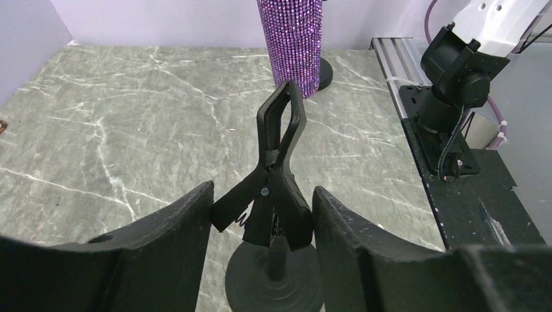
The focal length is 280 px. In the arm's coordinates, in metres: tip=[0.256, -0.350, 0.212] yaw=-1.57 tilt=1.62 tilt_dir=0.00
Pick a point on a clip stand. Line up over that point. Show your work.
Clip stand: pixel (273, 283)
Spot straight below the gripper: (263, 190)
Error right in the image: about -0.004 m
Error up in the image: about 0.010 m (measured in the arm's xy plane; from this camera angle, the point appears below the landing spot)
Image right, in the arm's axes = (cos(yaw), sin(yaw)) = (cos(-1.57), sin(-1.57)) = (0.001, -1.000)
Image up, in the arm's axes = (-sin(yaw), cos(yaw)) = (1.000, 0.001)
Move = error right * image right + error up * image up = -0.004 * (0.001, -1.000) + 0.010 * (1.000, 0.001) = (0.010, 0.004) m
Target = tip + move = (0.256, -0.350) + (0.010, 0.004) = (0.266, -0.346) m
Distance to move = sqrt(0.010^2 + 0.004^2) = 0.011 m
Lined up before the move (within 0.02 m)? 0.011 < 0.02, so yes
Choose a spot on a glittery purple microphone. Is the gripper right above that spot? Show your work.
Glittery purple microphone: pixel (290, 16)
Spot straight below the gripper: (263, 190)
Error right in the image: about 0.016 m
Error up in the image: about 0.084 m
Image right, in the arm's axes = (cos(yaw), sin(yaw)) = (cos(-1.57), sin(-1.57)) = (0.001, -1.000)
Image up, in the arm's axes = (-sin(yaw), cos(yaw)) = (1.000, 0.001)
Move = error right * image right + error up * image up = 0.016 * (0.001, -1.000) + 0.084 * (1.000, 0.001) = (0.084, -0.016) m
Target = tip + move = (0.256, -0.350) + (0.084, -0.016) = (0.340, -0.366) m
Distance to move = sqrt(0.084^2 + (-0.016)^2) = 0.086 m
Lined up (within 0.02 m)? 0.086 >= 0.02, so no
